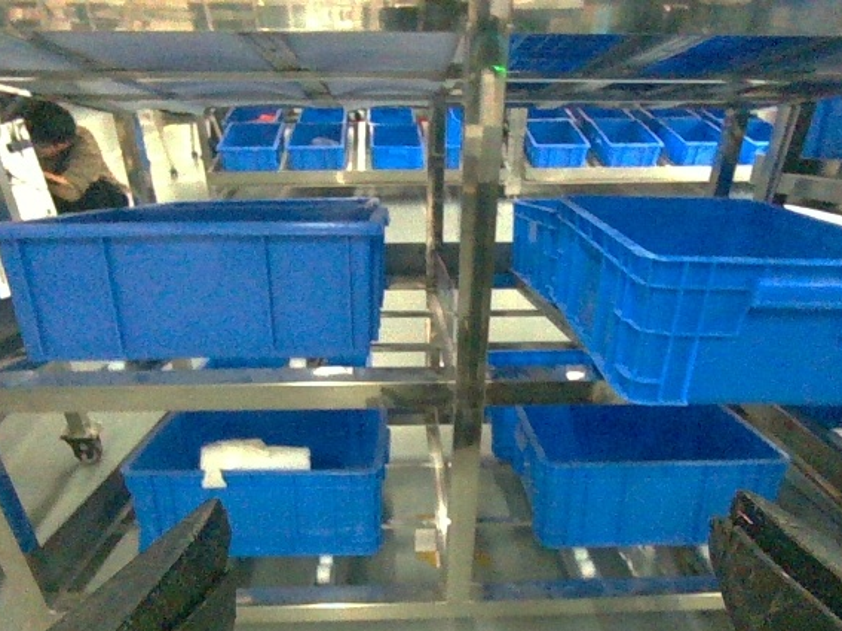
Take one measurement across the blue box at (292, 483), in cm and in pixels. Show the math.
Real size: about 41.5 cm
Endpoints: (127, 485), (382, 482)
Size in the image = sqrt((382 - 127)^2 + (485 - 482)^2) = 255 px
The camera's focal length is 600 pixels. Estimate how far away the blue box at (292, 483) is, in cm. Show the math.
Distance from the camera = focal length * real size / size in the image = 600 * 41.5 / 255 = 97.6 cm
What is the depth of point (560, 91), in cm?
96.9
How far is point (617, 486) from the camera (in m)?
1.006
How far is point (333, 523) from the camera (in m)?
1.007
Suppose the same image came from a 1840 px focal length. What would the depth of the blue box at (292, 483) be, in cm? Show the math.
Distance from the camera = focal length * real size / size in the image = 1840 * 41.5 / 255 = 299.5 cm
